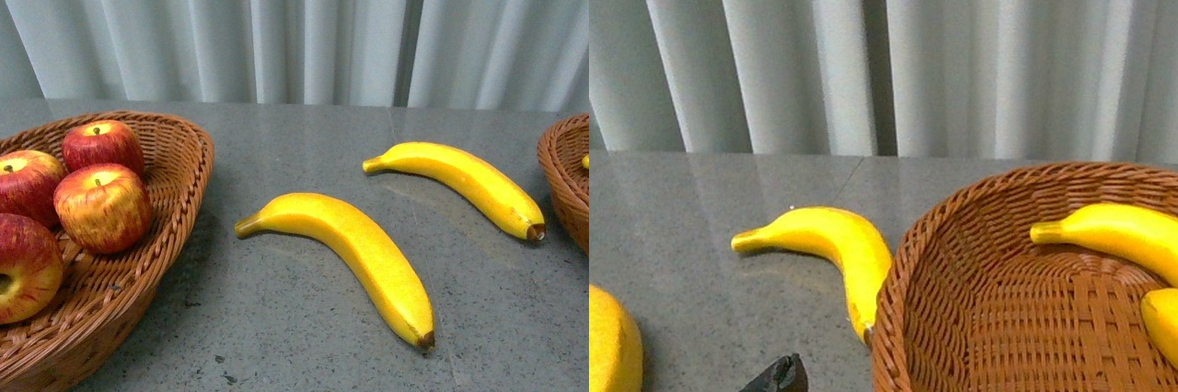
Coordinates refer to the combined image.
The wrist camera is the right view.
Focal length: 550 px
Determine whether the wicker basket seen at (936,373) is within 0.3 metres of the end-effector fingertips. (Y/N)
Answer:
Y
